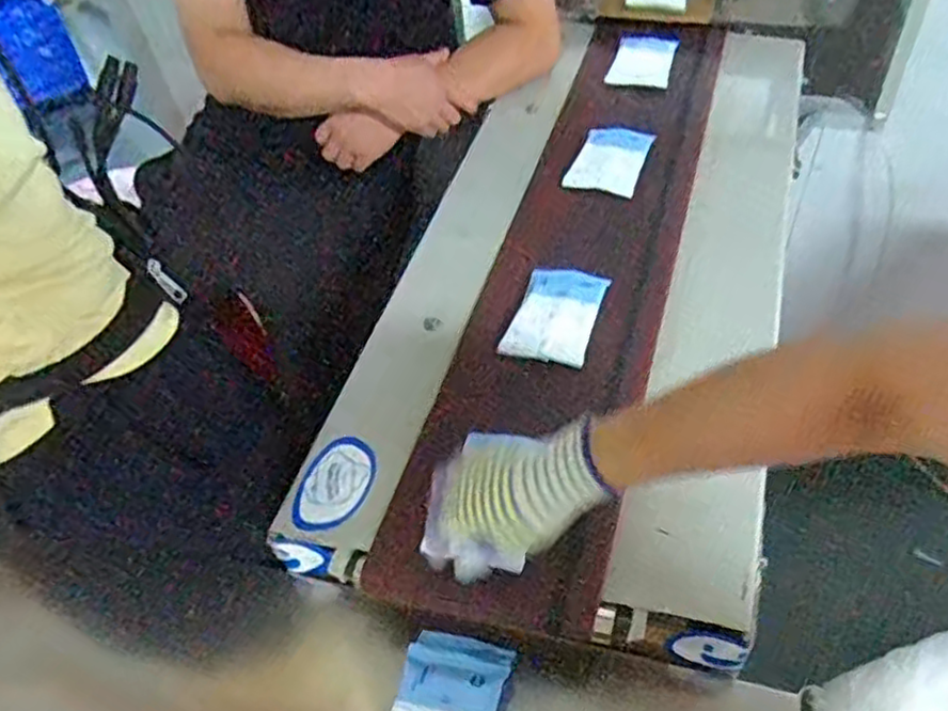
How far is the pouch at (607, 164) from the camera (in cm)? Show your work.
Edge pixels: (561, 186), (654, 136)
True span ≈ 13.3 cm
Span in pixels = √((654 − 561)² + (186 − 136)²) = 106 px
Focal length ≈ 740 px
Depth = focal length × true span / span in pixels = 740 × 13.3 / 106 = 92.8 cm
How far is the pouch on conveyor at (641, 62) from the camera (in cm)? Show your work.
Edge pixels: (604, 82), (678, 40)
True span ≈ 12.3 cm
Span in pixels = √((678 − 604)² + (82 − 40)²) = 85 px
Depth = focal length × true span / span in pixels = 740 × 12.3 / 85 = 107.1 cm
